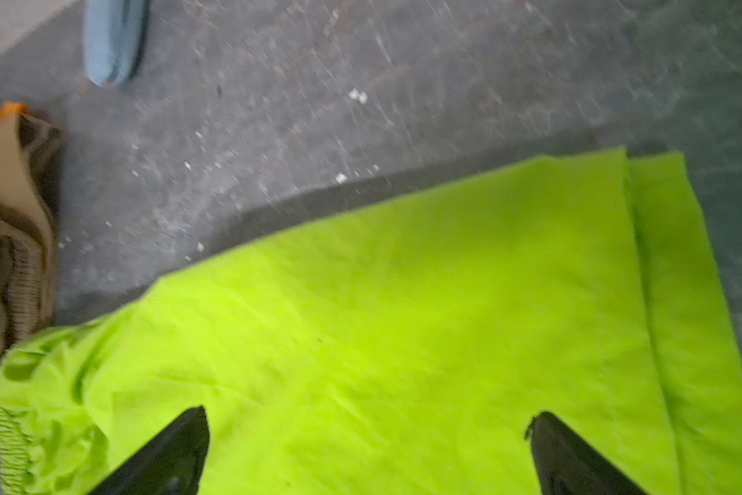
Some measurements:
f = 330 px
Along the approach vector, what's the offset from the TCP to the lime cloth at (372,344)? Roughly 3 in
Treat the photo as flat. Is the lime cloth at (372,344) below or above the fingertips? Above
